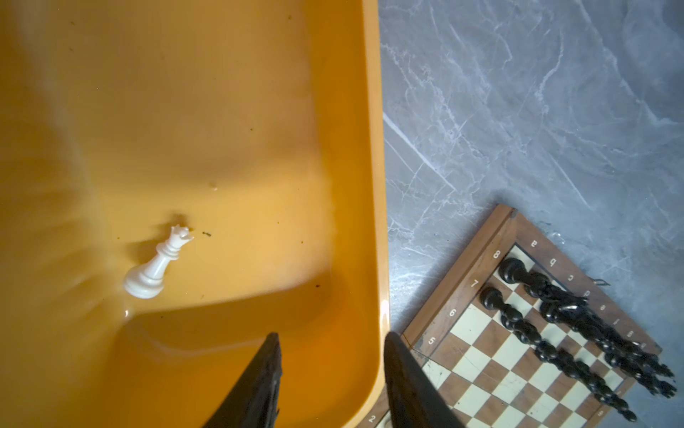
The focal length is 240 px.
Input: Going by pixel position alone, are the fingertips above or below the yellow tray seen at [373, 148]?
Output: Below
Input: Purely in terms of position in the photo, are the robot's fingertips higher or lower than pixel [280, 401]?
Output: Higher
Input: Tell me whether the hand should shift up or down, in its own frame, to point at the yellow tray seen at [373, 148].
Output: Up
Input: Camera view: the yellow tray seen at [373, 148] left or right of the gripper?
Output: Right
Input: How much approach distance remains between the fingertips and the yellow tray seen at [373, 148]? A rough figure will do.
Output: 26mm
